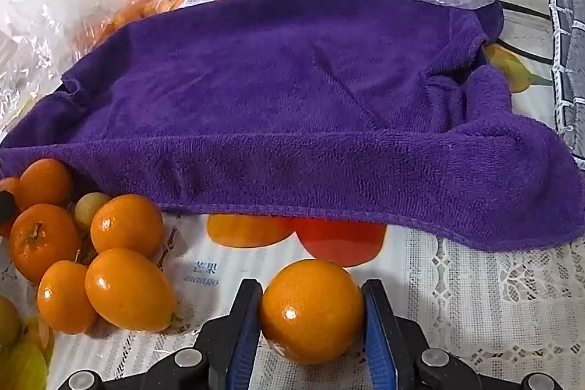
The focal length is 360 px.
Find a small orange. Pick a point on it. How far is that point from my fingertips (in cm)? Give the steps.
Where the fingertips would meet: at (313, 297), depth ≈ 12.9 cm
Small orange: at (312, 311), depth ≈ 10.2 cm
Forward = object depth − fingertip depth = 10.2 − 12.9 = -2.7 cm
Right of the fingertips ≈ -0.1 cm
Down from the fingertips ≈ -0.4 cm
Straight-line distance = √(forward² + right² + down²) = √((-2.7)² + (-0.1)² + (-0.4)²) = 2.7 cm
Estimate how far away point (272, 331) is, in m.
0.105
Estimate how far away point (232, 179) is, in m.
0.153
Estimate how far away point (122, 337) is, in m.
0.132
